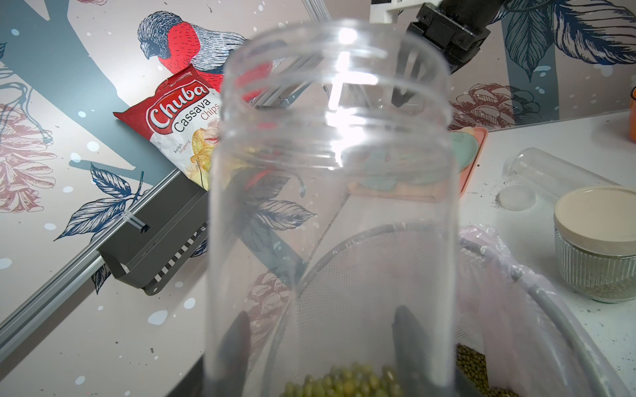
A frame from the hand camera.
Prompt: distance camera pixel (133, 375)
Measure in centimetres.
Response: 45.5

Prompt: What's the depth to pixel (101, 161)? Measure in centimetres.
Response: 42.7

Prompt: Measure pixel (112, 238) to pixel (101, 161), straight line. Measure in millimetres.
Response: 147

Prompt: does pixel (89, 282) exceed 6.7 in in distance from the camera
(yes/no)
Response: Yes

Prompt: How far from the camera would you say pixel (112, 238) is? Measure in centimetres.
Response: 38.9

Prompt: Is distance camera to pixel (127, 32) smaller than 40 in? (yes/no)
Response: Yes

